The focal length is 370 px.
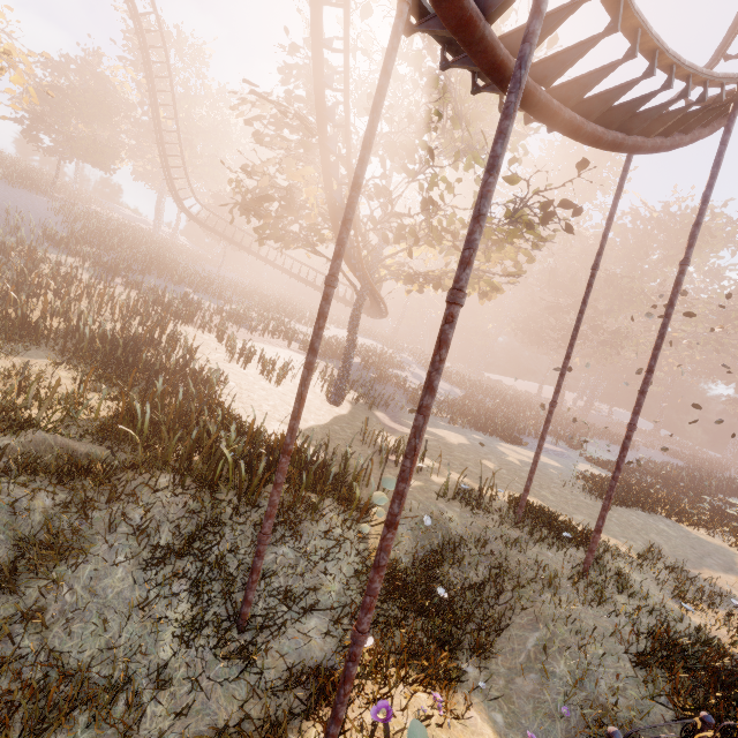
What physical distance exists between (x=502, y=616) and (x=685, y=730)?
288 cm

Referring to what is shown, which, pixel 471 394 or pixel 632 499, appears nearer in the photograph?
pixel 632 499

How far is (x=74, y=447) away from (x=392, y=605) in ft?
24.8

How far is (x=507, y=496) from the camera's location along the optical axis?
1305 centimetres

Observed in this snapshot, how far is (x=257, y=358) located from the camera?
21.5 m

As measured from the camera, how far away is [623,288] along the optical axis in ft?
163

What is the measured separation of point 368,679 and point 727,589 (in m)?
12.5

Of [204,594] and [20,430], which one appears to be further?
[20,430]

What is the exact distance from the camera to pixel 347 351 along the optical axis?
19.4m

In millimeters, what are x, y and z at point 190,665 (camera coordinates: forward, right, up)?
(5105, -2465, -4108)

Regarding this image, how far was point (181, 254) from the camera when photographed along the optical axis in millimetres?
45375

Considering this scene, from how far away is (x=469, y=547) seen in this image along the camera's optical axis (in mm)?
9398

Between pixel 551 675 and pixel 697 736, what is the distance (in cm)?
188

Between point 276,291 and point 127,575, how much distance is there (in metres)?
55.5

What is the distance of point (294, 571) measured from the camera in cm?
692

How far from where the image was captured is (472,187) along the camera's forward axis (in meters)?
46.5

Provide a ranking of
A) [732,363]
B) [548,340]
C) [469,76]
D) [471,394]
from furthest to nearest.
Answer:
[732,363] > [548,340] > [471,394] > [469,76]

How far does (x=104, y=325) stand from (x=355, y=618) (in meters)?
14.2

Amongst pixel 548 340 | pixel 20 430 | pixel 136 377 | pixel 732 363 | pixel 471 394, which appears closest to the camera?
pixel 20 430

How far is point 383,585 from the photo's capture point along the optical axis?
7391mm

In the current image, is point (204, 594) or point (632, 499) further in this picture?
point (632, 499)

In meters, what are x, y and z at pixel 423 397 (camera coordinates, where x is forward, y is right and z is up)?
(4.05, 0.60, -0.31)

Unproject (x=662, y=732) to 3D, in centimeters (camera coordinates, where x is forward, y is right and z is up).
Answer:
(549, 436, -541)
